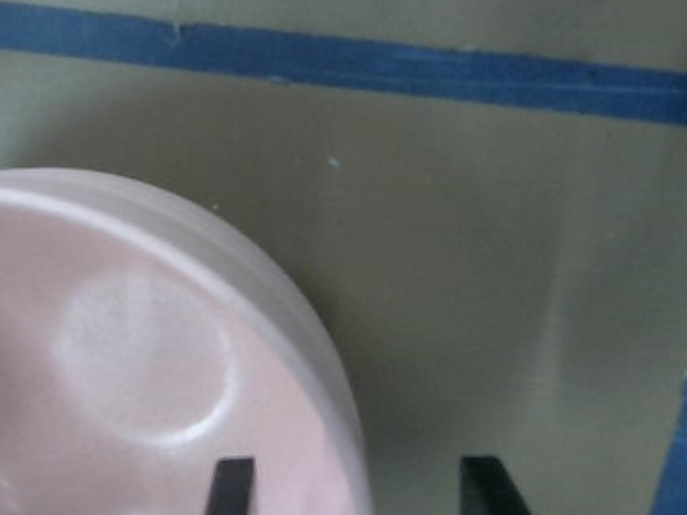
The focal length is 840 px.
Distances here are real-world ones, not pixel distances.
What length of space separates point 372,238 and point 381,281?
0.010m

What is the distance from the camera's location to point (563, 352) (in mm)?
181

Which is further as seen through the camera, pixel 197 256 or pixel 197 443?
pixel 197 443

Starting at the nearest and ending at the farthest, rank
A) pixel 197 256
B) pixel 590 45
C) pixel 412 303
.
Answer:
pixel 197 256 → pixel 590 45 → pixel 412 303

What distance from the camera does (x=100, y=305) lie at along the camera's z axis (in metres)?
0.190

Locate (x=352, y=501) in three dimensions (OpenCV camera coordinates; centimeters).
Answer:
(0.1, 3.9, 13.5)

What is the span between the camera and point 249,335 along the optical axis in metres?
0.186

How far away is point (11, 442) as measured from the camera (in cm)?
20.2

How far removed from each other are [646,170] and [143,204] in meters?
0.095

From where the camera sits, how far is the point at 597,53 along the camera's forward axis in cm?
15.5

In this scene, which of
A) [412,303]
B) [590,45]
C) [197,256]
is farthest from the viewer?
[412,303]

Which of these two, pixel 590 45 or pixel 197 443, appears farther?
pixel 197 443

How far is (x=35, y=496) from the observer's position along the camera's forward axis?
200mm

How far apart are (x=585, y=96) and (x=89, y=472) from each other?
14.3cm

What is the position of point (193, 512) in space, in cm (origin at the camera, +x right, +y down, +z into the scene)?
(-3.6, 6.1, 20.3)

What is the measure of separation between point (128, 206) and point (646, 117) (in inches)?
3.79

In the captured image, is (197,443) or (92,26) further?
(197,443)

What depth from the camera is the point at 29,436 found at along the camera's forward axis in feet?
0.665

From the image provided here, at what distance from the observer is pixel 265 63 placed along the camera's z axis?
0.163 meters

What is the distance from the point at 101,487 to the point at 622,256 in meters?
0.132

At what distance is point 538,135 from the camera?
162 millimetres

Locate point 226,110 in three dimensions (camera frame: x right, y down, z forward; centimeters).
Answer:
(-2.4, -3.0, 16.8)

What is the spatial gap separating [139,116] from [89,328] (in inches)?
2.13
